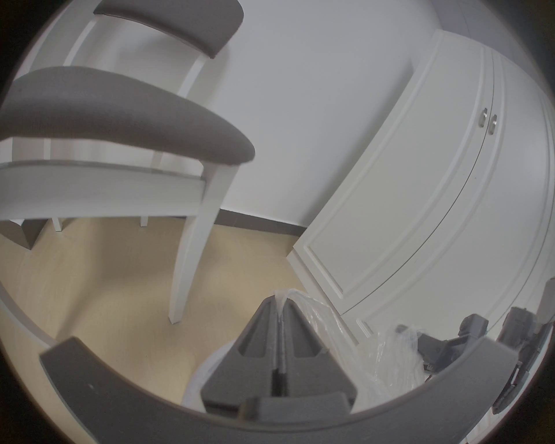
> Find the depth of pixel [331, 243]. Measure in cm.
61.1cm
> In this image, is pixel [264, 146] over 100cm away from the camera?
no
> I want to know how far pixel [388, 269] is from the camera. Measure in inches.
16.6in
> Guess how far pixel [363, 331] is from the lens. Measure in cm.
42.7cm
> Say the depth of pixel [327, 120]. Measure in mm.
607mm
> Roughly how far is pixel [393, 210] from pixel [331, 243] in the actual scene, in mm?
278mm
